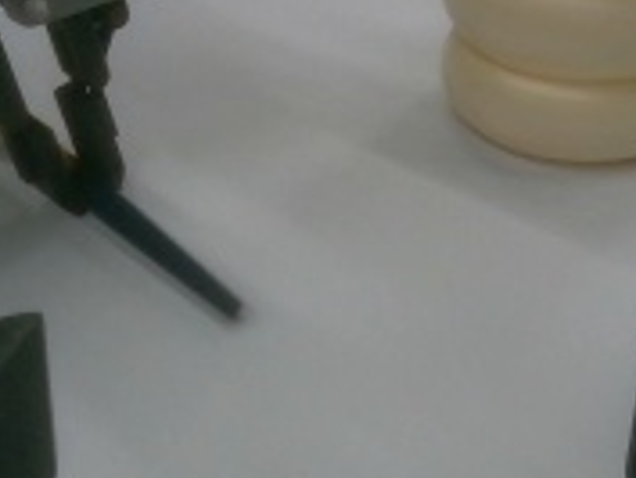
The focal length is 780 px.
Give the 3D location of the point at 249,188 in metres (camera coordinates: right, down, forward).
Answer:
(-0.026, -0.018, 0.293)

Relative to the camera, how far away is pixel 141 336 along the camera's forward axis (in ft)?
0.789

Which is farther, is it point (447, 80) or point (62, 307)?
point (447, 80)

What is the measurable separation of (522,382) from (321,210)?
0.323ft

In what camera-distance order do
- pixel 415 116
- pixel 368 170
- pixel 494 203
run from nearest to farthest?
pixel 494 203 → pixel 368 170 → pixel 415 116

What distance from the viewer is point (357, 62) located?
35.5 centimetres

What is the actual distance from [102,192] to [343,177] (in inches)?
3.59

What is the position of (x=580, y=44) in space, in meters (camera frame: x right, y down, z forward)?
(0.079, -0.058, 0.248)

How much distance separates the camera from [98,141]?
0.949 ft

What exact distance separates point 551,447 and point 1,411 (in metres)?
0.152

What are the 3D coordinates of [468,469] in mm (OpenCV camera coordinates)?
(37, 57, 194)

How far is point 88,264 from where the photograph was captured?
26.9 centimetres

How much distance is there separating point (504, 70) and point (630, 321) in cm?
9.6

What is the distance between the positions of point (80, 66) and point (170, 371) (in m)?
0.119

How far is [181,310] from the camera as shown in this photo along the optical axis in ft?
0.810

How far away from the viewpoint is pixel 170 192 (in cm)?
29.6

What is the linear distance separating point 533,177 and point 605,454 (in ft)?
0.375

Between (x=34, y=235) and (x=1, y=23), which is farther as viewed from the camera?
(x=1, y=23)

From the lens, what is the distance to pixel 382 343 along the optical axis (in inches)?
8.98

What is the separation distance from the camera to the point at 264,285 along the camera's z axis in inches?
9.92

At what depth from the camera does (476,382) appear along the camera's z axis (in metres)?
0.214

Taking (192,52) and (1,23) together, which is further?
(1,23)

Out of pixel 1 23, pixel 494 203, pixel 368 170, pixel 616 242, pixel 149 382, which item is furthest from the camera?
pixel 1 23
